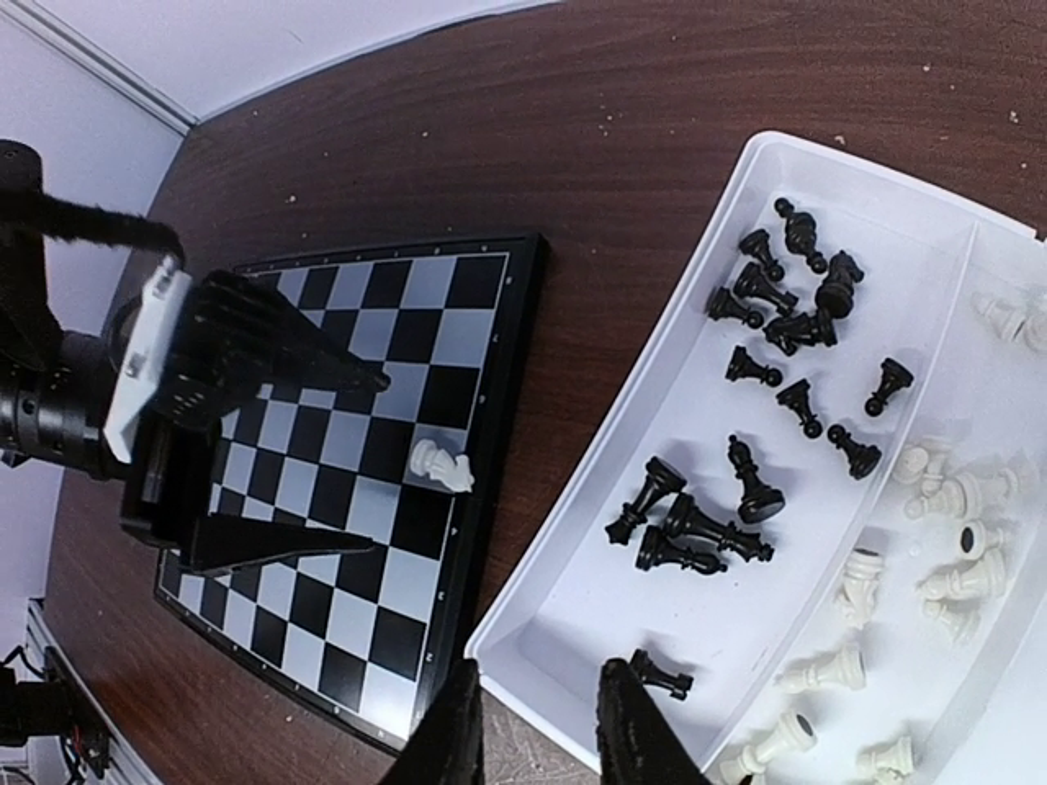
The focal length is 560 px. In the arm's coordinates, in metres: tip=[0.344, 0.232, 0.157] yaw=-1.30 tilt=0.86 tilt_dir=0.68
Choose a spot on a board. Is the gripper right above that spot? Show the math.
Board: at (357, 633)
Going straight down, the gripper lands at: (683, 624)
Error right in the image ≈ -0.163 m
Error up in the image ≈ -0.007 m
Image right, in the arm's axes = (cos(yaw), sin(yaw)) = (cos(-1.30), sin(-1.30)) = (0.267, -0.964)
Image up, in the arm's axes = (-sin(yaw), cos(yaw)) = (0.964, 0.267)
Move = error right · image right + error up · image up = -0.163 · (0.267, -0.964) + (-0.007) · (0.964, 0.267) = (-0.050, 0.155) m
Target = tip + move = (0.344, 0.232) + (-0.050, 0.155) = (0.294, 0.387) m
Length of the move = √((-0.050)² + 0.155²) = 0.163 m
Lined up (within 0.02 m)? 0.163 ≥ 0.02, so no
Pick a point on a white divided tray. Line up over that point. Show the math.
White divided tray: at (576, 605)
Going straight down, the gripper lands at: (683, 624)
Error right in the image ≈ -0.048 m
Error up in the image ≈ 0.011 m
Image right, in the arm's axes = (cos(yaw), sin(yaw)) = (cos(-1.30), sin(-1.30)) = (0.267, -0.964)
Image up, in the arm's axes = (-sin(yaw), cos(yaw)) = (0.964, 0.267)
Move = error right · image right + error up · image up = -0.048 · (0.267, -0.964) + 0.011 · (0.964, 0.267) = (-0.002, 0.049) m
Target = tip + move = (0.344, 0.232) + (-0.002, 0.049) = (0.342, 0.281) m
Length of the move = √((-0.002)² + 0.049²) = 0.049 m
Lined up before moving (within 0.02 m)? 0.049 ≥ 0.02, so no
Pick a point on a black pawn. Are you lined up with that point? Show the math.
Black pawn: at (895, 376)
Going straight down, the gripper lands at: (683, 624)
Error right in the image ≈ 0.100 m
Error up in the image ≈ 0.088 m
Image right, in the arm's axes = (cos(yaw), sin(yaw)) = (cos(-1.30), sin(-1.30)) = (0.267, -0.964)
Image up, in the arm's axes = (-sin(yaw), cos(yaw)) = (0.964, 0.267)
Move = error right · image right + error up · image up = 0.100 · (0.267, -0.964) + 0.088 · (0.964, 0.267) = (0.112, -0.073) m
Target = tip + move = (0.344, 0.232) + (0.112, -0.073) = (0.456, 0.159) m
Length of the move = √(0.112² + (-0.073)²) = 0.134 m
Lined up (within 0.02 m)? 0.134 ≥ 0.02, so no
